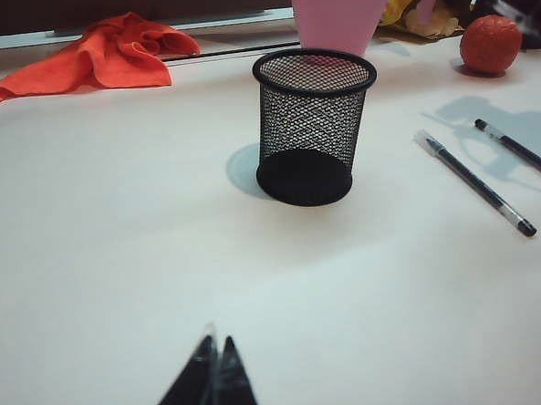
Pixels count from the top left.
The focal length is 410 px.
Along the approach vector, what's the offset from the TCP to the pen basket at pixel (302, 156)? roughly 21.9 cm
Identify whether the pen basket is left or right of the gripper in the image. right
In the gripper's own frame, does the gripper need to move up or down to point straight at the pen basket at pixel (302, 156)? down
